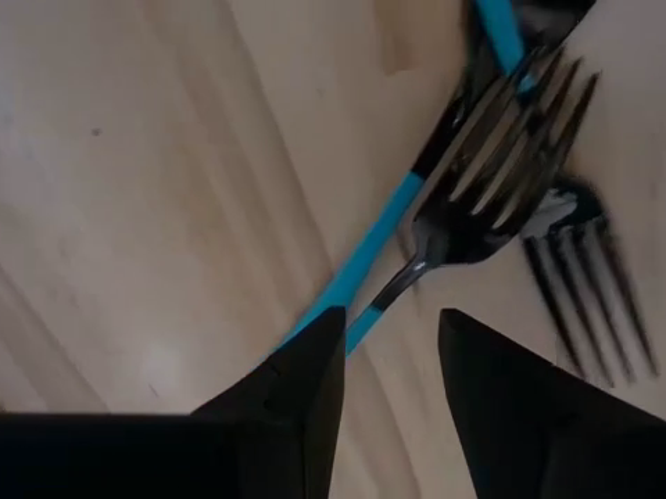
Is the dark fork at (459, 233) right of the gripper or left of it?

Right

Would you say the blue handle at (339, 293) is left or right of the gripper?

Left

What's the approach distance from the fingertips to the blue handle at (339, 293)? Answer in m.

0.023 metres

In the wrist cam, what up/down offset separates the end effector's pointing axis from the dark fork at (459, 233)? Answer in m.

0.025 metres up

